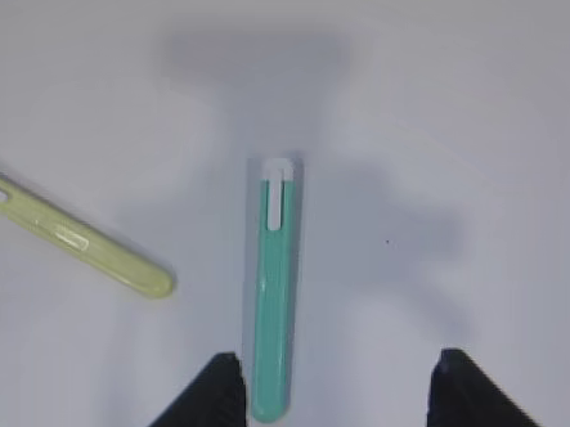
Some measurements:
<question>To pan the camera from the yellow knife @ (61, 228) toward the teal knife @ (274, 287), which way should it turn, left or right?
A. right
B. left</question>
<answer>A</answer>
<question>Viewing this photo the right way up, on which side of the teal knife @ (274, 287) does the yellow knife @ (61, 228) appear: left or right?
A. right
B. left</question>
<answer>B</answer>
